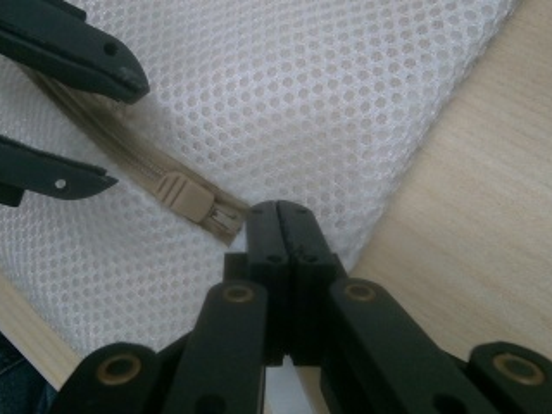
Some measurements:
Prompt: Could you estimate how far the slider at pixel (x=183, y=197) is from the camera?
Response: 114 mm

Prompt: Identify the one closer to the camera: the point at (x=249, y=106) or the point at (x=59, y=40).
Response: the point at (x=59, y=40)

Prompt: How far off is the point at (x=432, y=137) from whoever took this picture?
Response: 110 mm

Prompt: Quick one: depth of the point at (x=149, y=61)?
Response: 123 mm

Prompt: Estimate depth: the point at (x=335, y=128).
Response: 110 mm

